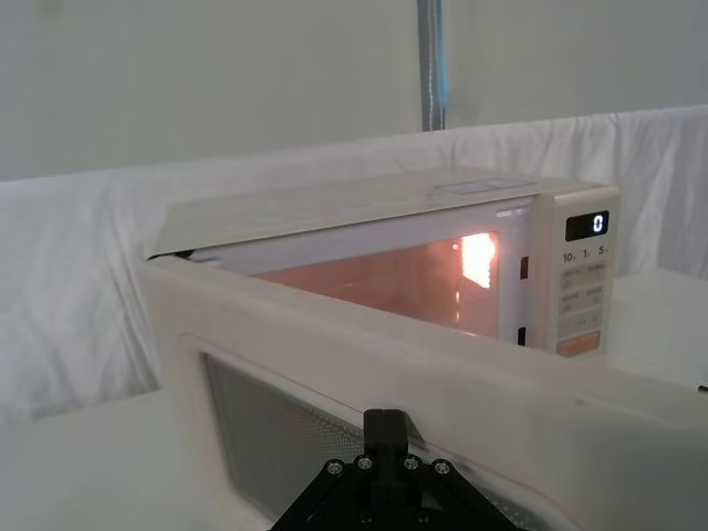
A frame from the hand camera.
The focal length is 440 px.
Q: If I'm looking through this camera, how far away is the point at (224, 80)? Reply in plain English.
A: 83.4 cm from the camera.
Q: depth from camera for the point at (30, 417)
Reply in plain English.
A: It's roughly 63.0 cm from the lens.
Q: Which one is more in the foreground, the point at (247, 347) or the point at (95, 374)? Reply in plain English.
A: the point at (247, 347)
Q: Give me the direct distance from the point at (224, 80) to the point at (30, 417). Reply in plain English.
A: I get 65.0 cm.
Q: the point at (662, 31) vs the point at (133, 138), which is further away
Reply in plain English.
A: The point at (662, 31), I'd say.
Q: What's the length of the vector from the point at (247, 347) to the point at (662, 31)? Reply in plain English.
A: It's about 134.8 cm.
